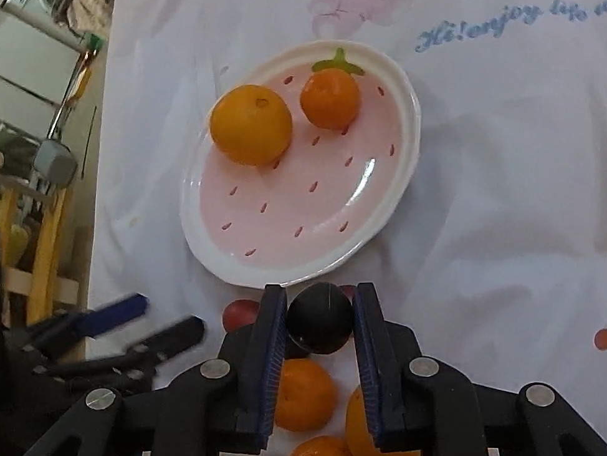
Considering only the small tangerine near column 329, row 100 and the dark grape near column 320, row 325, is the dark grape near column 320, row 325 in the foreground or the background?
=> The foreground
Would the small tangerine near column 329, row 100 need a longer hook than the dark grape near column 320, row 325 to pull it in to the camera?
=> Yes
